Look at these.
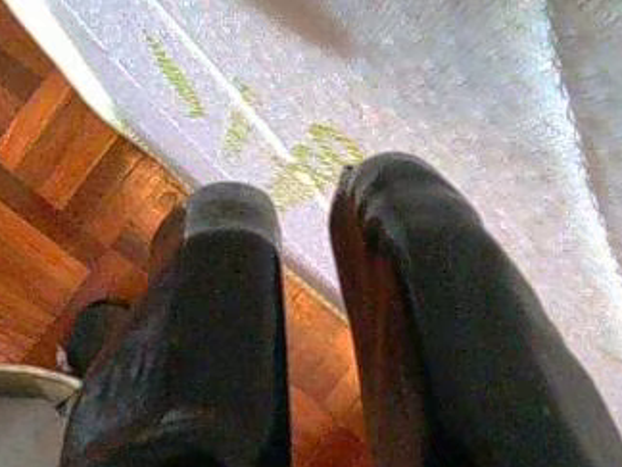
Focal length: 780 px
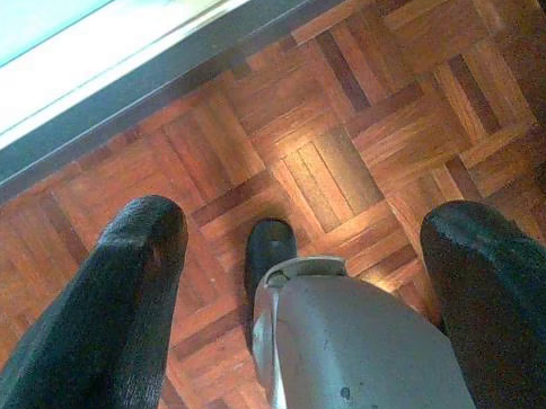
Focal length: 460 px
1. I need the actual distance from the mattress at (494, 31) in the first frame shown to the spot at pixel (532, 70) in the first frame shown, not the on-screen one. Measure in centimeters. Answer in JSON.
{"result_cm": 0.7}
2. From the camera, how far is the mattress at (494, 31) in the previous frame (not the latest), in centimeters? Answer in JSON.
{"result_cm": 10.2}
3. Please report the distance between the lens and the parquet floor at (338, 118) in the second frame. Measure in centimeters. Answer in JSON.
{"result_cm": 66.8}
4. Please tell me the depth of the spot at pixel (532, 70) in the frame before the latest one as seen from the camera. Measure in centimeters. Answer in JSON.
{"result_cm": 10.3}
